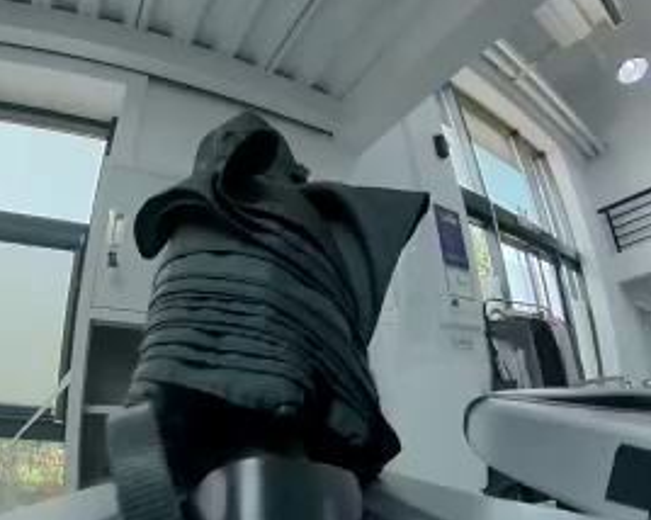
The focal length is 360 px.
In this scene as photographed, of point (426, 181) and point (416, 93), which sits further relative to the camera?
point (426, 181)

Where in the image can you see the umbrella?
[251, 304]

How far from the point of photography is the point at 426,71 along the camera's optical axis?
1731mm

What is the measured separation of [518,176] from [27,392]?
5839mm

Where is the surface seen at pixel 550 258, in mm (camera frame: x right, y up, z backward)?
(3001, 51, -4638)

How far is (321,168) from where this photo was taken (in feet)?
6.844

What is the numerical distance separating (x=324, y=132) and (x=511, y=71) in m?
4.213

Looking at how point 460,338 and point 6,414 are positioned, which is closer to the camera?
point 6,414

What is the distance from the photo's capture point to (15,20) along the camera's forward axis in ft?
3.825

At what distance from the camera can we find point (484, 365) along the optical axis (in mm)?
2350

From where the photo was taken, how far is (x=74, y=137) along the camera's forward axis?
1.632 meters

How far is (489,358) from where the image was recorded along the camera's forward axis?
2410 millimetres

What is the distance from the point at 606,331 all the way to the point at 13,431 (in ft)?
21.538

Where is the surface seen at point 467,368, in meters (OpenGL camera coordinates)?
(0.912, -0.669, -2.230)

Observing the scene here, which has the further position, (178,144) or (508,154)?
(508,154)

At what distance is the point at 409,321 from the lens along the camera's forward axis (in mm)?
2056

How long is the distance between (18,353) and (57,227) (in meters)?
0.593

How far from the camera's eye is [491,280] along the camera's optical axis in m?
3.320
